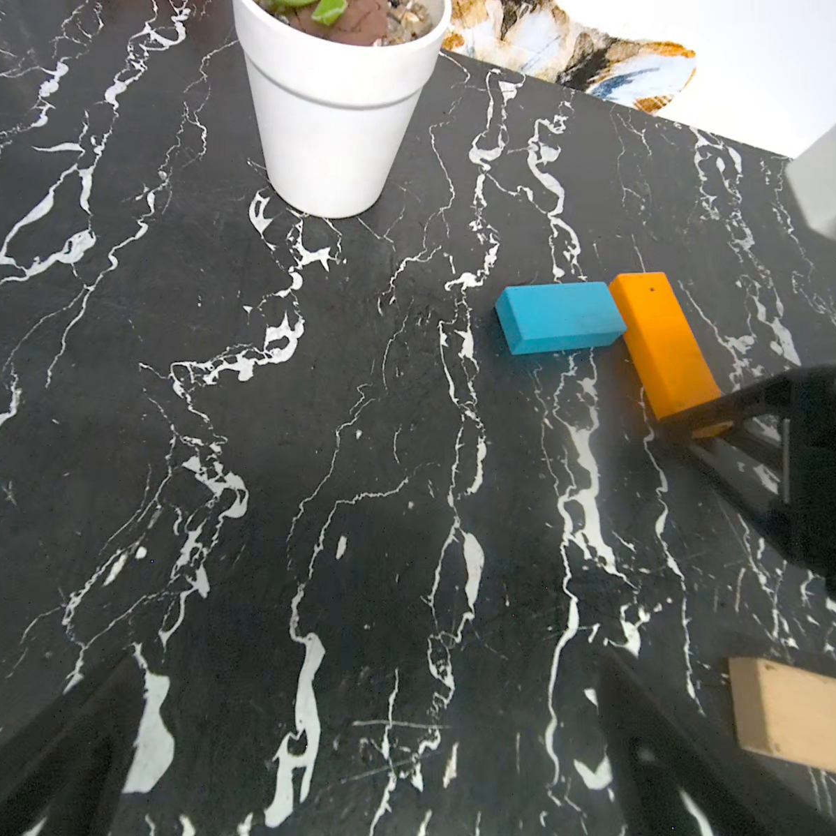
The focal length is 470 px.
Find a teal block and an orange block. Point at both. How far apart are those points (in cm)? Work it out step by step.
Teal block: pixel (555, 318), depth ≈ 23.4 cm
Orange block: pixel (672, 370), depth ≈ 23.3 cm
Difference in the image plane ≈ 6.3 cm
Depth difference = 23.4 − 23.3 = 0.1 cm
Distance = √(difference in the image plane² + depth difference²) = √(6.3² + 0.1²) = 6.3 cm
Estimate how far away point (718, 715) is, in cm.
18.3
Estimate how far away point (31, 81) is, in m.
0.261
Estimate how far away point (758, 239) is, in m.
0.312
